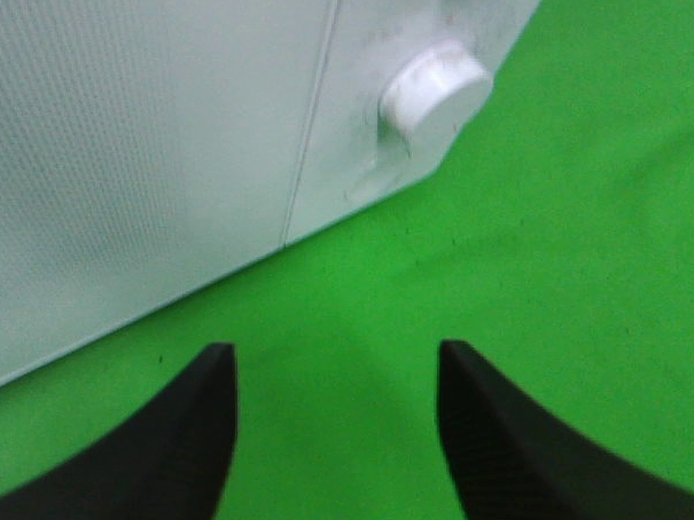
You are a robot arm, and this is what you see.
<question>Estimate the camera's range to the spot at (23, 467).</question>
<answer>It's roughly 218 mm from the lens.</answer>
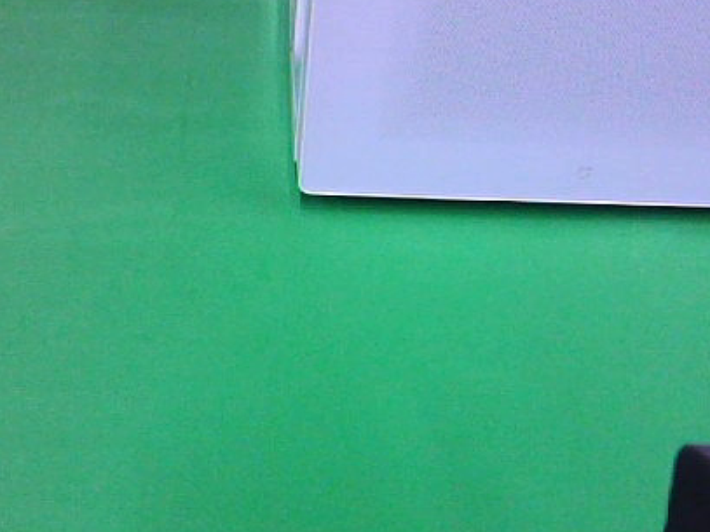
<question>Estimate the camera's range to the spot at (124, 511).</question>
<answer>It's roughly 360 mm from the lens.</answer>
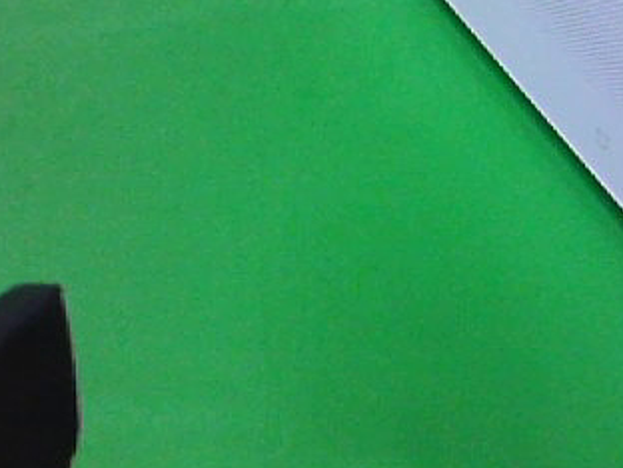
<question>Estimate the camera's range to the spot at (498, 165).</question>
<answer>It's roughly 419 mm from the lens.</answer>
